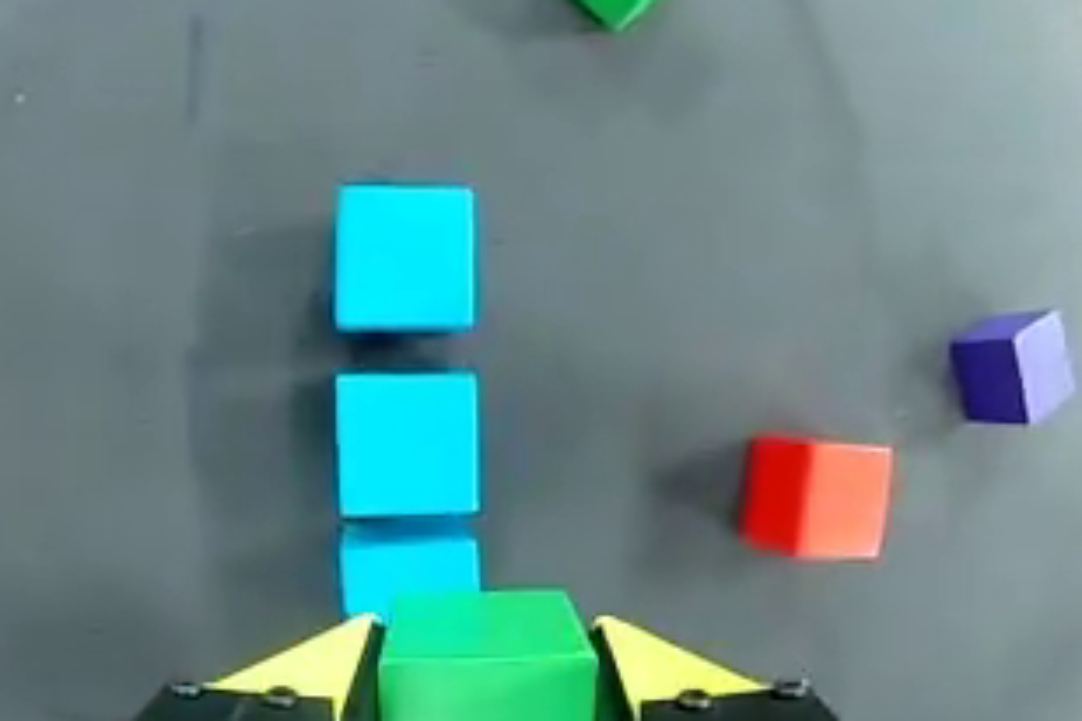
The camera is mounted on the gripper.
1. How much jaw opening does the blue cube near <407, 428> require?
Approximately 3.0 centimetres
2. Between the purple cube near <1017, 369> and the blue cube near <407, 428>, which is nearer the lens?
The blue cube
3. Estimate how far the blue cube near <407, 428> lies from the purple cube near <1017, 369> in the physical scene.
Approximately 18.6 centimetres
